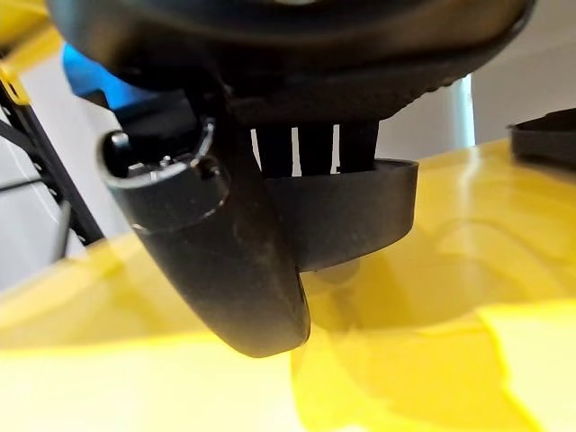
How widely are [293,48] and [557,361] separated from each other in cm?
11.9

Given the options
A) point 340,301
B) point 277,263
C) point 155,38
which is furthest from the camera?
point 340,301

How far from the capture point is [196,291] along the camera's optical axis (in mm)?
60

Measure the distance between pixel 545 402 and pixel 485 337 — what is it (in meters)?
0.06

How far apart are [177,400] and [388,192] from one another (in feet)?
0.39

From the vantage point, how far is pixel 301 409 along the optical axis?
0.09 meters

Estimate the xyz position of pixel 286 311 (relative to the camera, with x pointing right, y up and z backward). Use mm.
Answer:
(0, -22, -69)

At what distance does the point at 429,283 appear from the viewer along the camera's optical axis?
13.6cm

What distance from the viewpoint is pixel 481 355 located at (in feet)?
0.31

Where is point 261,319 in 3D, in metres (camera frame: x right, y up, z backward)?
(-0.006, -0.024, -0.067)

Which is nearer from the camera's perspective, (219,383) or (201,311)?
(201,311)

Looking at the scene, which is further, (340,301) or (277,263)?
(340,301)

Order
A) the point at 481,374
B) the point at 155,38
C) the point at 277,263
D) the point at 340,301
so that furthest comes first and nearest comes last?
the point at 340,301 > the point at 481,374 > the point at 277,263 > the point at 155,38

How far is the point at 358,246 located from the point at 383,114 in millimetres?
39

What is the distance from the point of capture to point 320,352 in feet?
0.38

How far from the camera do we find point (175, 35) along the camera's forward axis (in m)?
0.04

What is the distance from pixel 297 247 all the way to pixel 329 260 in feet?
0.04

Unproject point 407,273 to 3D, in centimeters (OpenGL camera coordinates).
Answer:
(6.5, -2.6, -14.6)

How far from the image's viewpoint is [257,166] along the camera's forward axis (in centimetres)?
6.2

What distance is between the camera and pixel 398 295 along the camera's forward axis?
0.440 ft

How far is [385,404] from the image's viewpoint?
8.8 centimetres

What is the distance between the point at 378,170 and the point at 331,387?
3.12 inches

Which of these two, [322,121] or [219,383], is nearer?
[322,121]
